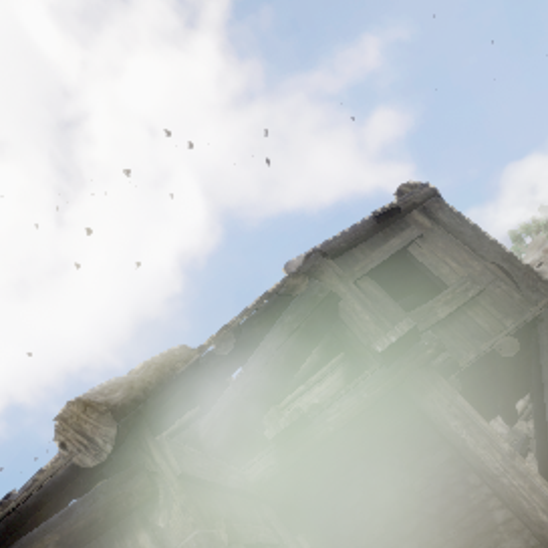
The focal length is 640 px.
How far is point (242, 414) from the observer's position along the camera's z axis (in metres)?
7.80

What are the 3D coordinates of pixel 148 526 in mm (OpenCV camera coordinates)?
(-1068, 2160, 5145)

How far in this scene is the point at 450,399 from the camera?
7259 millimetres

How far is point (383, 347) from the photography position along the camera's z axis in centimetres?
706

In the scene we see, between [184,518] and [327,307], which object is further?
[327,307]

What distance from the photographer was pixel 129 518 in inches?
206

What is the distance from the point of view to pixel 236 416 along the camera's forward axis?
25.5ft

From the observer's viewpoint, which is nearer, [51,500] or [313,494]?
[51,500]

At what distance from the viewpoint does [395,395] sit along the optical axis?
8.36 metres

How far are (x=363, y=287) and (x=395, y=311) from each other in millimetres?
659

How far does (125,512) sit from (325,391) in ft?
32.1

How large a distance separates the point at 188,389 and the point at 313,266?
3.52 m

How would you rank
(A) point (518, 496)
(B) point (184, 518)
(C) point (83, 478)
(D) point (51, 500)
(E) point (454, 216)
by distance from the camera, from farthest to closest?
(E) point (454, 216)
(C) point (83, 478)
(D) point (51, 500)
(A) point (518, 496)
(B) point (184, 518)

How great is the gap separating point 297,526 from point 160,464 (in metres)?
3.57

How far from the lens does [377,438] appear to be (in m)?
9.13

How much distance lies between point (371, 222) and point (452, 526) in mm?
4849

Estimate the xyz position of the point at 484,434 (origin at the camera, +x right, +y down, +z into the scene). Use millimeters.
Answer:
(2170, 1733, 6999)

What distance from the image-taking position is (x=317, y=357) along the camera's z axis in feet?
42.0

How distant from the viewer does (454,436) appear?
7129 mm

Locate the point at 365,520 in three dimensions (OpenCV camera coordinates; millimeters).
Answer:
(1278, 3541, 9032)

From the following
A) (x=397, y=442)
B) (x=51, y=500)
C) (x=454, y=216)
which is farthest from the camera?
(x=454, y=216)

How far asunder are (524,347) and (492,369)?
0.60m

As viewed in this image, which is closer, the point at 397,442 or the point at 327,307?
the point at 327,307
